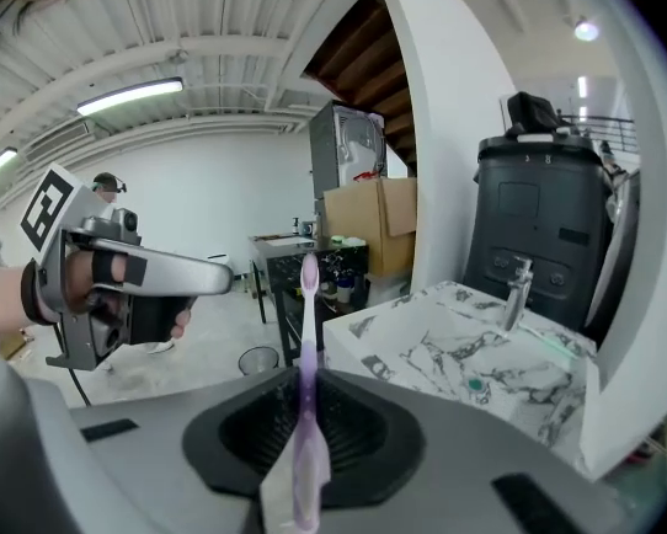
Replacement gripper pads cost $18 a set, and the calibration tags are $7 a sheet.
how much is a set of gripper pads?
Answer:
A set of gripper pads costs $18.
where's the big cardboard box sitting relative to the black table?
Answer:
next to it
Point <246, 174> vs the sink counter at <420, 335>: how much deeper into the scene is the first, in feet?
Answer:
Point <246, 174> is 6.9 feet farther back.
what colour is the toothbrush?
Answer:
It's light purple.
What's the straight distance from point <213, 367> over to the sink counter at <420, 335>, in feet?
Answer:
Looks like 4.6 feet.
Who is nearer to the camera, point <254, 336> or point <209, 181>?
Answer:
point <254, 336>
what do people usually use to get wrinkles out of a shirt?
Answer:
an iron
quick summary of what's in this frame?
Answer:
A gripper holds a toothbrush near a marble-patterned sink in a white workshop-like room, with a second hand-held gripper on the left and a cardboard box behind.
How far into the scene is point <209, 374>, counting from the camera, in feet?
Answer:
About 3.4 feet.
